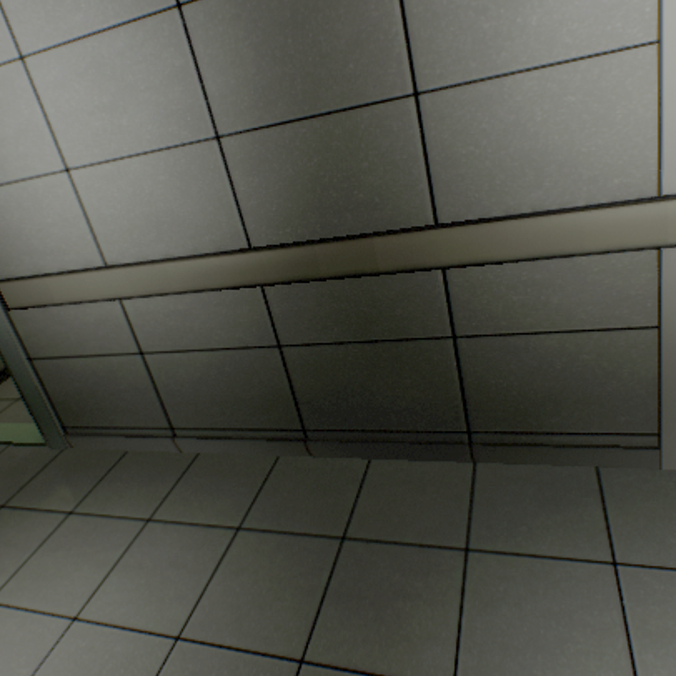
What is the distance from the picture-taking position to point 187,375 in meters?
2.80

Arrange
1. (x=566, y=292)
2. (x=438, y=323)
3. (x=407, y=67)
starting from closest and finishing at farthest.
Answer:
(x=407, y=67)
(x=566, y=292)
(x=438, y=323)

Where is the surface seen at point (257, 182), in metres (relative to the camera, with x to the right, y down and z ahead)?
(-0.33, -0.65, 2.13)

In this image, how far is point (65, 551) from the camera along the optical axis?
102 inches

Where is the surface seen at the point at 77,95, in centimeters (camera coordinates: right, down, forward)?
(-111, -104, 217)

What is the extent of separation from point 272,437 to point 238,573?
730mm

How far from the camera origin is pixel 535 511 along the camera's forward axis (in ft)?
7.22

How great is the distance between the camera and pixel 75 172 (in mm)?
2366

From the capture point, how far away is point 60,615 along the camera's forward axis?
2.28 m

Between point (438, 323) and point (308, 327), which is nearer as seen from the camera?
point (438, 323)

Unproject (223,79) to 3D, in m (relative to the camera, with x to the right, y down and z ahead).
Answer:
(-0.44, -1.00, 1.96)

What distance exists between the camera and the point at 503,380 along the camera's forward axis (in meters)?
2.27

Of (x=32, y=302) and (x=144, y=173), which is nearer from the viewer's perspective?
(x=144, y=173)

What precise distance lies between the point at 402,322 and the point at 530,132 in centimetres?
90

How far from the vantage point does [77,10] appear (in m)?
1.98

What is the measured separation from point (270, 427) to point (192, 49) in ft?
5.89

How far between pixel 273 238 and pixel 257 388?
0.82 metres

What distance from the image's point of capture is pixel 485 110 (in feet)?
5.77

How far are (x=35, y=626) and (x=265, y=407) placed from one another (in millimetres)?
1275

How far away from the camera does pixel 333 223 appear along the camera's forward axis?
2130mm

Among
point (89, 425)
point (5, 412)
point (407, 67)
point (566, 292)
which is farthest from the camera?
point (5, 412)

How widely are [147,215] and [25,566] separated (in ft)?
5.65

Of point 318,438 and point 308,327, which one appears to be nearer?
point 308,327
